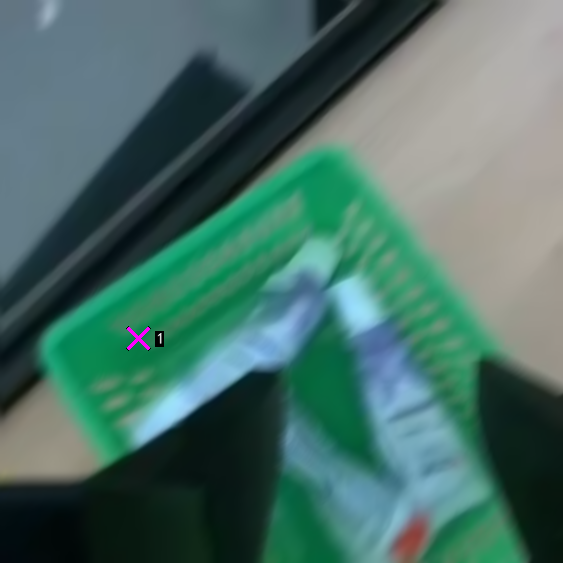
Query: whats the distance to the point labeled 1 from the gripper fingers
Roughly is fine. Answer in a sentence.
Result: Distance is 10 centimeters.
